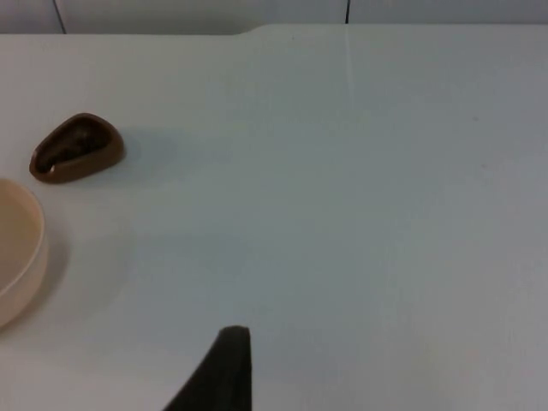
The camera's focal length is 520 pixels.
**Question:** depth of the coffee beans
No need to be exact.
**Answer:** No coffee beans in view, so I can't say.

**Question:** Can you see the cup? Write 1 for yes and 0 for no.
**Answer:** 1

